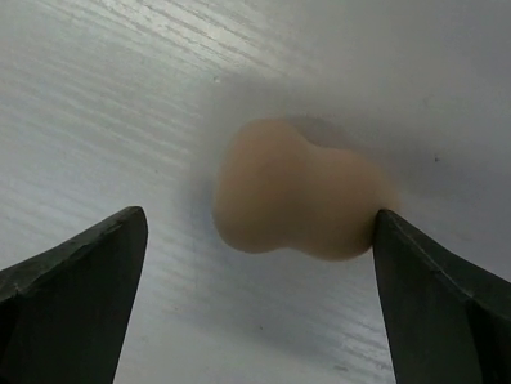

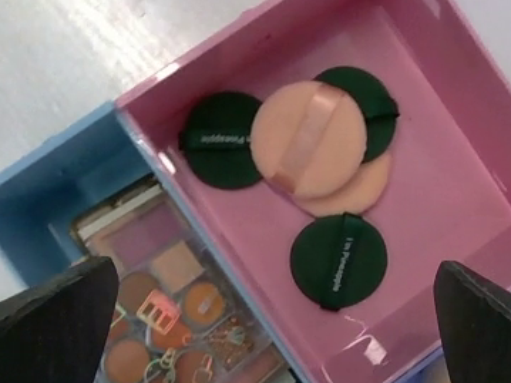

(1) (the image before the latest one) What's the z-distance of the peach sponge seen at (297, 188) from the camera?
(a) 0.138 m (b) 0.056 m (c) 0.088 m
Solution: a
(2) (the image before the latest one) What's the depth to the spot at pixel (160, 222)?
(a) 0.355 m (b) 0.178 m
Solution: b
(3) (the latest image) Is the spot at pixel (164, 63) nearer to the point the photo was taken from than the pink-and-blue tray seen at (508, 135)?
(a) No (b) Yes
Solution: a
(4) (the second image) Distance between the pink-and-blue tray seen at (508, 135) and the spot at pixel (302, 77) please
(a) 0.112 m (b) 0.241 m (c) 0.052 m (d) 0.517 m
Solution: a
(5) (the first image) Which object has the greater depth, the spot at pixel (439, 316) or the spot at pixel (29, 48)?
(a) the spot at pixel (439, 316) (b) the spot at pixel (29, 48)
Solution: b
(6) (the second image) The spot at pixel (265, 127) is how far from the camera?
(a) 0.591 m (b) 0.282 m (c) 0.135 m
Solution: b
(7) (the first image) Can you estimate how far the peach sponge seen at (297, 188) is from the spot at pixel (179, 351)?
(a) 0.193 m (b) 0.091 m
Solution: b
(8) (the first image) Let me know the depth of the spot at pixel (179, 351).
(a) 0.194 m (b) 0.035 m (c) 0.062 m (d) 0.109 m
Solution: a
